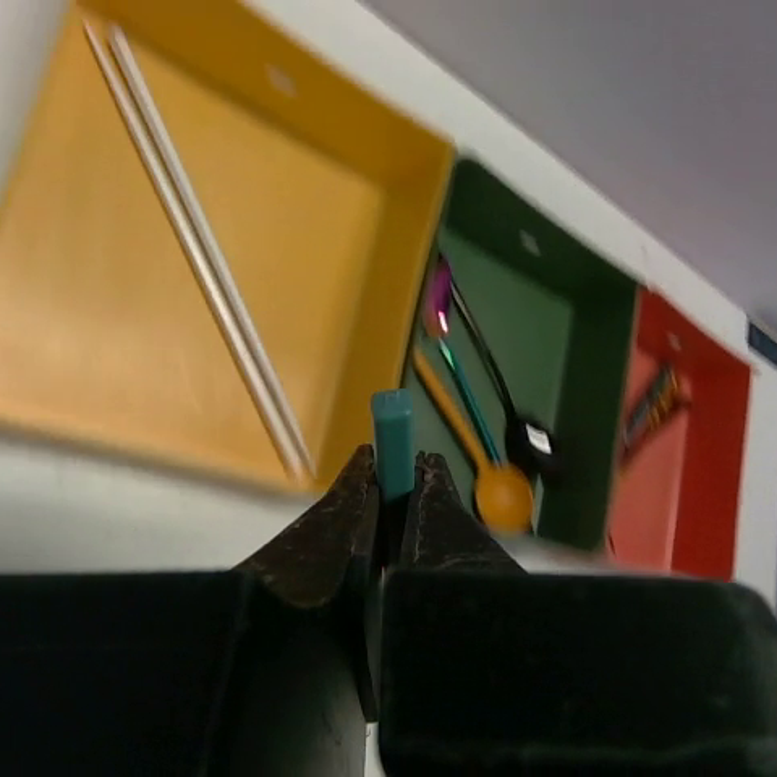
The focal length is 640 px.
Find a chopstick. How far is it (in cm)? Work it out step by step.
Position in the image: (196, 235)
Endpoints: (130, 93), (303, 475)
Span in pixels = √((303 - 130)² + (475 - 93)²) = 419 px
Physical span ≈ 20.5 cm
Depth = focal length × physical span / span in pixels = 640 × 20.5 / 419 = 31.3 cm
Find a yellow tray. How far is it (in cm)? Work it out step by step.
Position in the image: (84, 339)
Endpoints: (8, 186), (418, 286)
Span in pixels = √((418 - 8)² + (286 - 186)²) = 422 px
Physical span ≈ 18.7 cm
Depth = focal length × physical span / span in pixels = 640 × 18.7 / 422 = 28.4 cm
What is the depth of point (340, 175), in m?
0.37
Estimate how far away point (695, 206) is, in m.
0.53
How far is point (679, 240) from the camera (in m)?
0.58
